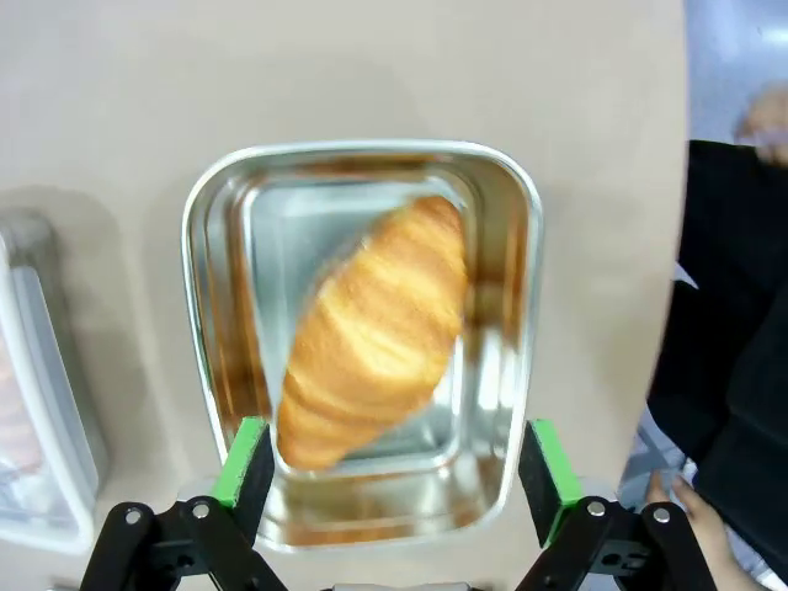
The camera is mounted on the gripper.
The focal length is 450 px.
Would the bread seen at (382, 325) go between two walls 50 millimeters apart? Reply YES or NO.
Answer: NO
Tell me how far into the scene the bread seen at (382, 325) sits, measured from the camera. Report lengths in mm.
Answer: 169 millimeters
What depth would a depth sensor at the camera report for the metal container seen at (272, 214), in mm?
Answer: 193 millimeters
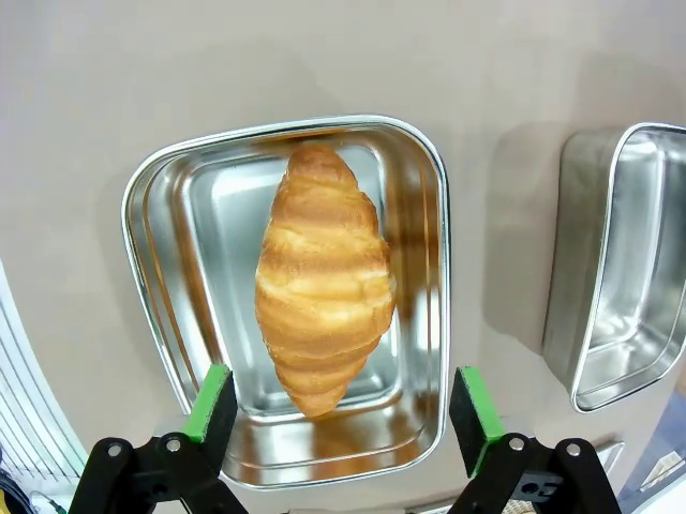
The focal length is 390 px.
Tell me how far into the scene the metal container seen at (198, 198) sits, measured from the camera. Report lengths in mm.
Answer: 185 millimeters
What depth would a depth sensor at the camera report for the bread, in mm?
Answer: 164 millimeters
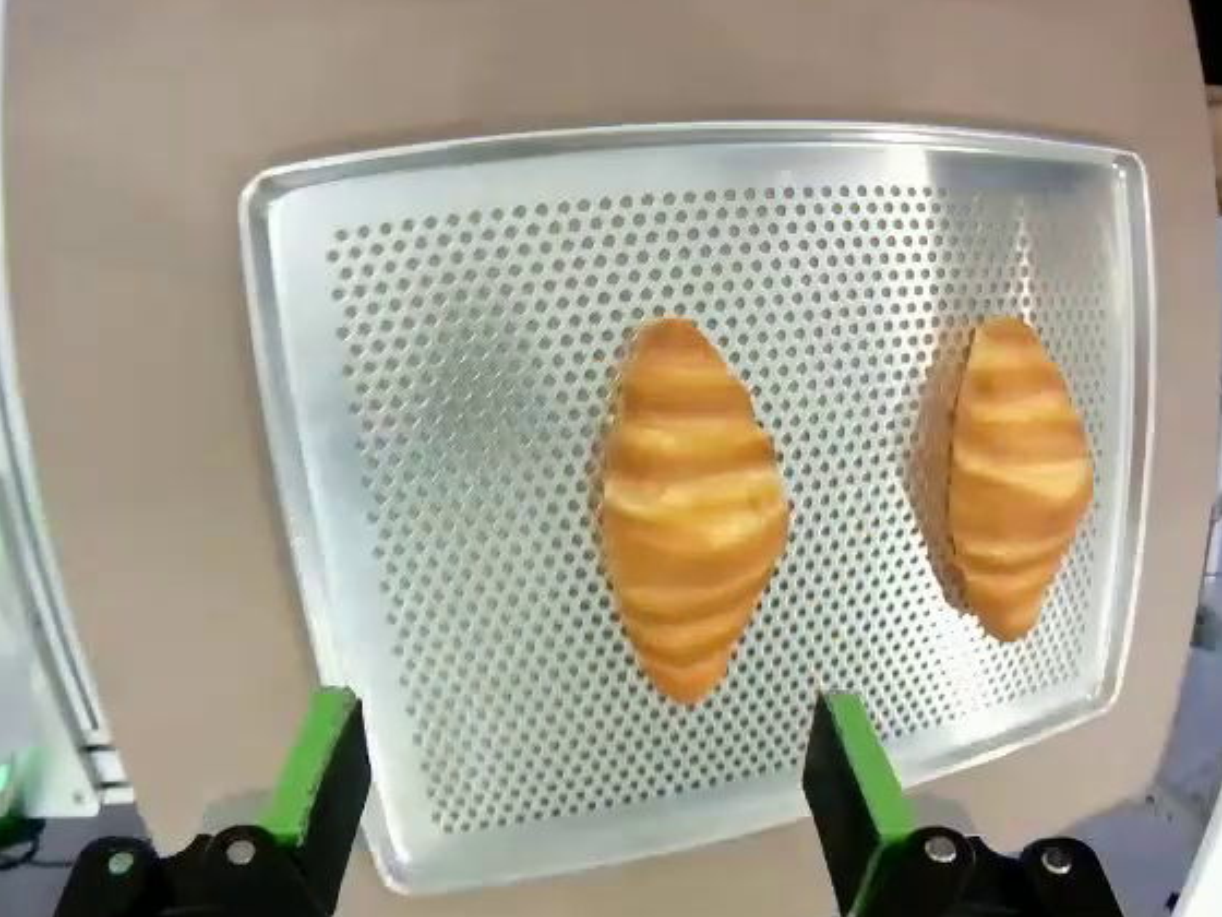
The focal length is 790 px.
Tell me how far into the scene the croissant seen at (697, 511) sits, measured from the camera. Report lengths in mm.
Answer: 265 millimeters
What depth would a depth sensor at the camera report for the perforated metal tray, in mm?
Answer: 278 millimeters
